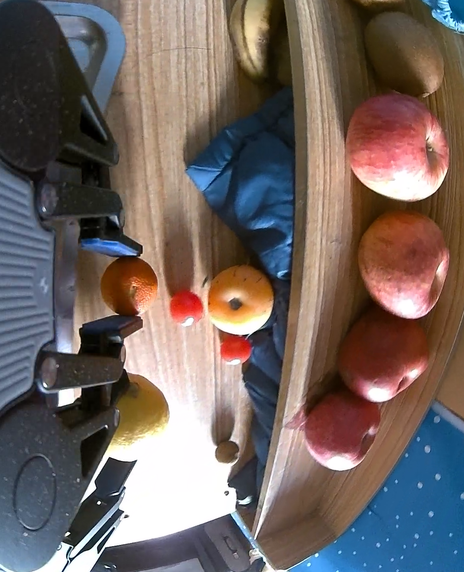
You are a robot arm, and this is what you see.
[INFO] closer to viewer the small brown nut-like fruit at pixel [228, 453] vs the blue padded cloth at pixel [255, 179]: the blue padded cloth
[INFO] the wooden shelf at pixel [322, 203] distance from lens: 15.8 cm
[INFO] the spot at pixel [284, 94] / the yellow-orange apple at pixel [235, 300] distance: 14.6 cm
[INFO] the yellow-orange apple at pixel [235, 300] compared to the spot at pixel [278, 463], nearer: the yellow-orange apple at pixel [235, 300]
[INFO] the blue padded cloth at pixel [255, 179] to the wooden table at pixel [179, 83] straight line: 8.3 cm
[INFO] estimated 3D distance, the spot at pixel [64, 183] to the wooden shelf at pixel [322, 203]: 13.6 cm
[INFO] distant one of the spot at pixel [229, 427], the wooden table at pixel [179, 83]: the spot at pixel [229, 427]
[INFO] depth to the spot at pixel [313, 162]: 14.6 cm
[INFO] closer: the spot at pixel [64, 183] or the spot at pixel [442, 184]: the spot at pixel [64, 183]
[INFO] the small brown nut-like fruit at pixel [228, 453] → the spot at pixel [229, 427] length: 2.9 cm
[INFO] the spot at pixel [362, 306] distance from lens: 20.0 cm
